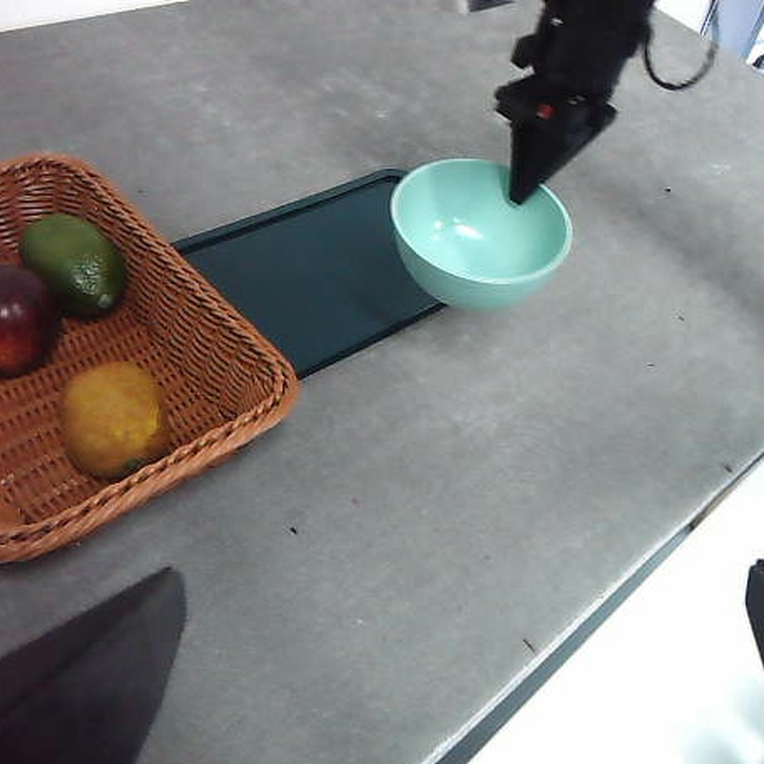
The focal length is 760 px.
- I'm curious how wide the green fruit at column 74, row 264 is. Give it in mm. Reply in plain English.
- The estimated width of the green fruit at column 74, row 264 is 48 mm.
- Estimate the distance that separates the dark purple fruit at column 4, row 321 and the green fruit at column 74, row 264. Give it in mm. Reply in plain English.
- Measured in 3D, the distance from the dark purple fruit at column 4, row 321 to the green fruit at column 74, row 264 is 60 mm.
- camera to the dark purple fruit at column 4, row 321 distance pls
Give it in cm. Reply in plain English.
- The camera sees the dark purple fruit at column 4, row 321 at a depth of 45.0 cm.
